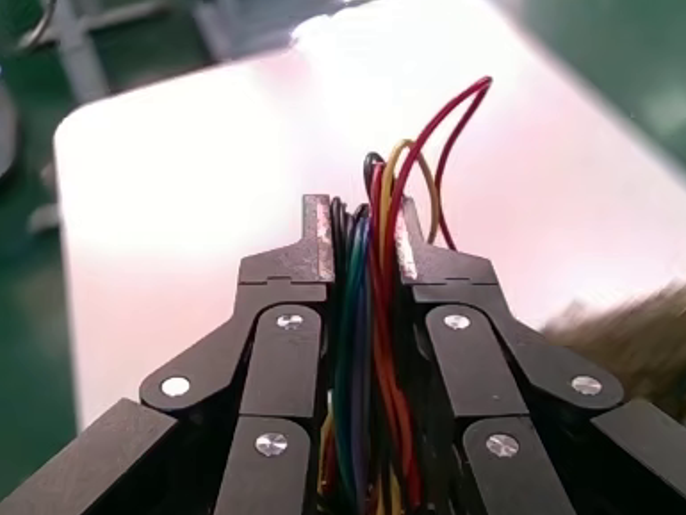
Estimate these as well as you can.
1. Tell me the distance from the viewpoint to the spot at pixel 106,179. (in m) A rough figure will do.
0.89 m.
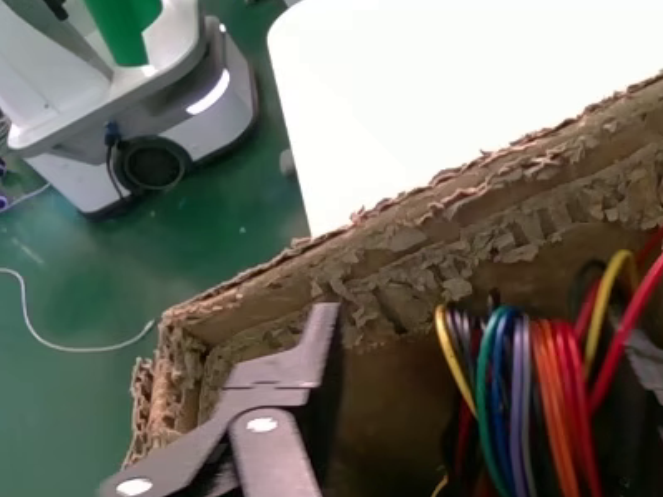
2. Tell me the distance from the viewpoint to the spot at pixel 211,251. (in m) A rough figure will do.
1.97 m.
